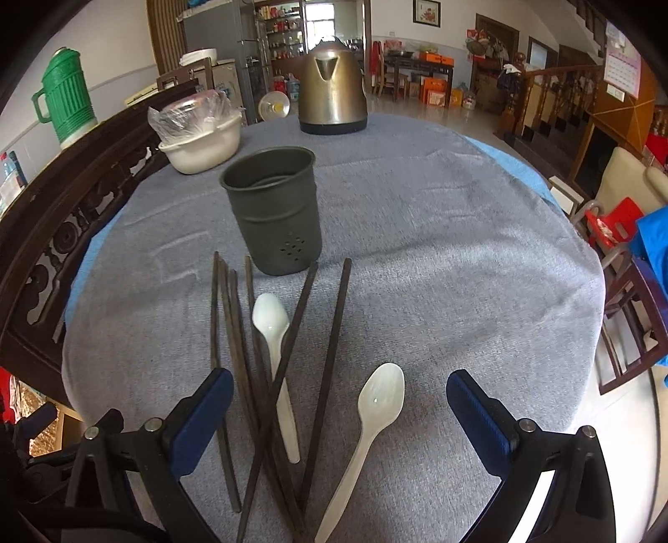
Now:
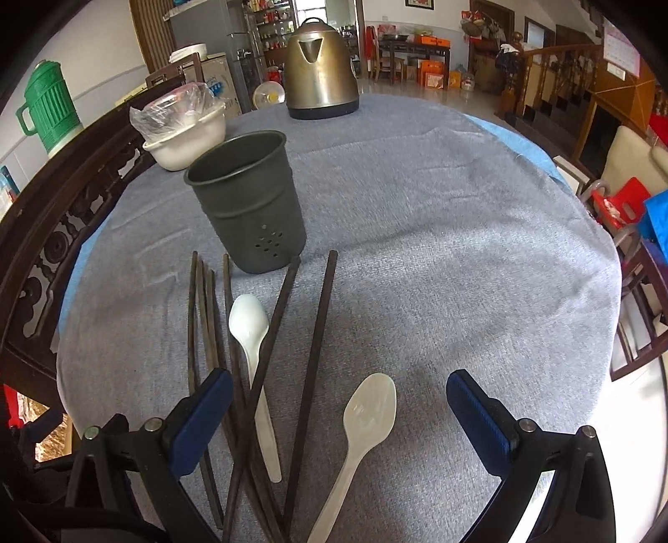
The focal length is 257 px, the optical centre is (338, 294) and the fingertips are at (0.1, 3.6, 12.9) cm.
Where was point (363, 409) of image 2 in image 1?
[375, 394]
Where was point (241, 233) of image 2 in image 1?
[267, 237]
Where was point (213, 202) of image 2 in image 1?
[246, 208]
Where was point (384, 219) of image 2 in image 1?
[391, 233]
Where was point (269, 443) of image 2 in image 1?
[289, 427]
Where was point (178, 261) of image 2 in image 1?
[198, 261]
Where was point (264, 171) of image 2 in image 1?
[295, 184]
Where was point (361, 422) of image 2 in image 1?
[374, 406]
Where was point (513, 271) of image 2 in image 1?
[504, 282]
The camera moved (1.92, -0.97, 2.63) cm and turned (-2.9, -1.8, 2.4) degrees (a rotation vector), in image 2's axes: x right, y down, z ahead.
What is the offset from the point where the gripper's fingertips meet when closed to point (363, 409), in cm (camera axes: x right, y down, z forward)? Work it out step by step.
In image 1: (375, 394)
Lens distortion: small
Without the rotation = (375, 394) rotated by (2.9, 1.8, -2.4) degrees = (386, 378)
Shift in y = 378 - 409 = -31 px
Pixels from centre = 378 - 294 = 84 px
Depth = (focal length * move down - pixels from centre * move ahead) / shift = (257 * (-0.97) - 84 * 2.63) / (-31) = (-249.29 - 220.92) / (-31) = -470.21 / (-31) = 15.2 cm
Right of the camera ~ 1.6 cm
Down from the camera ~ 7.3 cm
From the fingertips = (right, down, depth) - fingertips = (1.6, 7.3, 15.2) - (0.1, 3.6, 12.9) = (1.5, 3.7, 2.3) cm
Would closing now pinch that exact spot? no
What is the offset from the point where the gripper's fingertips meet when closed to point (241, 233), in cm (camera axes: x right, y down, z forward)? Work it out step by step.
In image 1: (267, 237)
Lens distortion: too large to triangulate
Depth ~ 17.6 cm
Right of the camera ~ -7.2 cm
Down from the camera ~ -4.5 cm
From the fingertips = (right, down, depth) - fingertips = (-7.2, -4.5, 17.6) - (0.1, 3.6, 12.9) = (-7.3, -8.1, 4.7) cm
Would closing now pinch that exact spot? no
